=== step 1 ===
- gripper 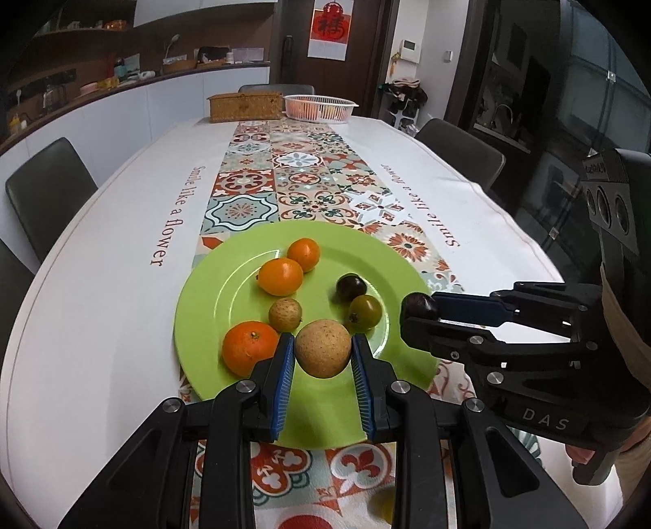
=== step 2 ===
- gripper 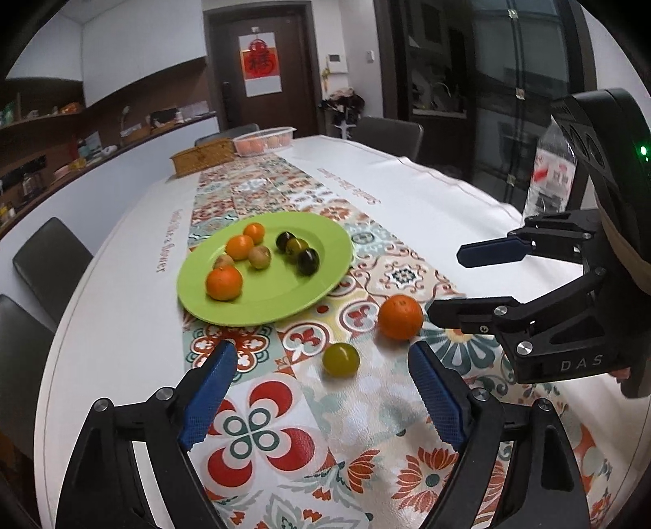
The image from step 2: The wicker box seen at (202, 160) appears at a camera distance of 32.7 inches.
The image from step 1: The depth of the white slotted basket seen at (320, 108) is 26.9 inches.
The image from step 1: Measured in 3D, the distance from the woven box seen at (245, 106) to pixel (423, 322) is 33.9 inches.
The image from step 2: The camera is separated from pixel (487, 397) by 2.6 inches.
